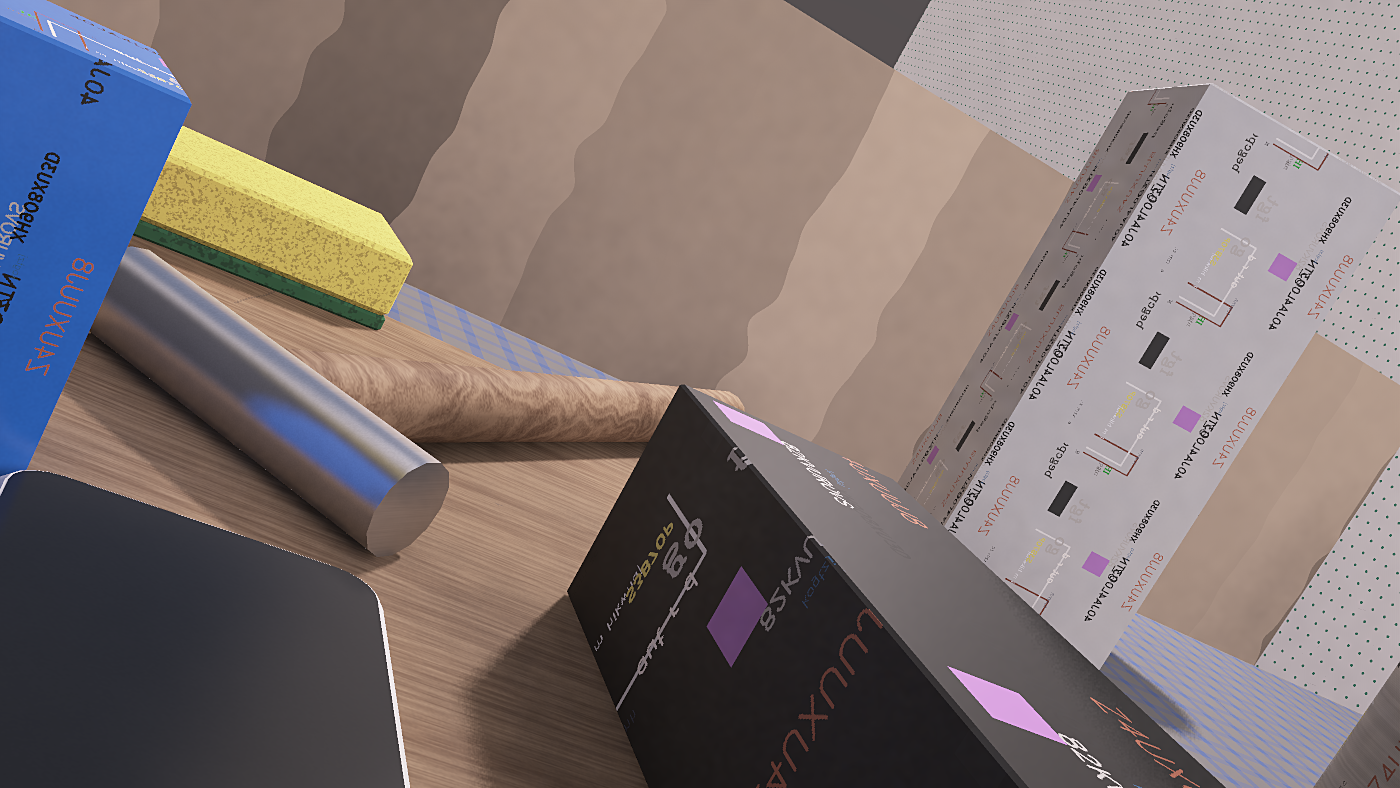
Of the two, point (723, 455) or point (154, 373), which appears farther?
point (154, 373)

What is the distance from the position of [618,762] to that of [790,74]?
26.08 inches

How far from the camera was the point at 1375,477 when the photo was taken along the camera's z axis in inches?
44.40

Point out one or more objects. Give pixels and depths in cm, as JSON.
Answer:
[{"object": "box", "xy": [1141, 351], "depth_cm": 40.1}, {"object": "sponge", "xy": [274, 230], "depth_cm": 46.1}]

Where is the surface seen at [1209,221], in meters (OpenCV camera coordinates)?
(0.158, -0.053, 0.393)

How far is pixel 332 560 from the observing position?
29.0 centimetres

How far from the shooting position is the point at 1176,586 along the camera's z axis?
3.627 feet

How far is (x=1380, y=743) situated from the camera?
10.13 inches

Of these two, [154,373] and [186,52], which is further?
[186,52]

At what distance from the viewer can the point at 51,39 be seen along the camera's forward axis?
0.219 m

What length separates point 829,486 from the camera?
0.304 meters

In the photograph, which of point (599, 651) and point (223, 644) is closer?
point (223, 644)

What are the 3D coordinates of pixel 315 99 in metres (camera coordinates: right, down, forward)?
(-0.236, -0.181, 0.781)

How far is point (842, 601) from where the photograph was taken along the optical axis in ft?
0.761

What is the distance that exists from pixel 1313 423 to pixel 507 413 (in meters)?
0.895

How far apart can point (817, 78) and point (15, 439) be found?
0.693 m

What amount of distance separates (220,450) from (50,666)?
0.424 feet

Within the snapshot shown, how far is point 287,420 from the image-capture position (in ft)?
0.995
